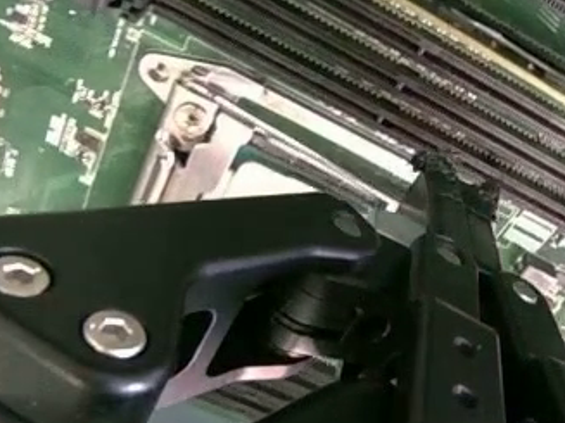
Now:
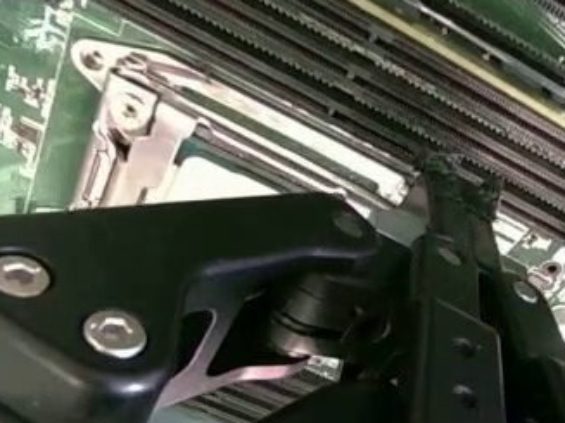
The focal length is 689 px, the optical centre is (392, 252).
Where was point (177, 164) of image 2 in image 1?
[232, 170]
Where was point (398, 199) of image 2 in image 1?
hidden
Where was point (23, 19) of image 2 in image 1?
[94, 36]
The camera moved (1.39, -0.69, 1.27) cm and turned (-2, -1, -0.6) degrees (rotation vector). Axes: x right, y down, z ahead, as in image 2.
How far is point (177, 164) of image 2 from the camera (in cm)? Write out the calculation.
Match in image 1: (232, 170)
Lens distortion: small
With the camera's turn undone = (232, 170) rotated by (2, 1, 0.6) degrees = (245, 144)
Parallax in x = 245 - 177 = 68 px
Pixels from centre = 245 - 392 = -147 px
Depth = (focal length × move right - pixels from centre × move ahead) / parallax = (689 × 1.39 - (-147) × 1.27) / 68 = (957.71 - (-186.69)) / 68 = 1144.4 / 68 = 16.8 cm
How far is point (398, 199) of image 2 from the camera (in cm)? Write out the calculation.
Match in image 1: hidden, so can't triangulate
Estimated depth ≈ 17.0 cm
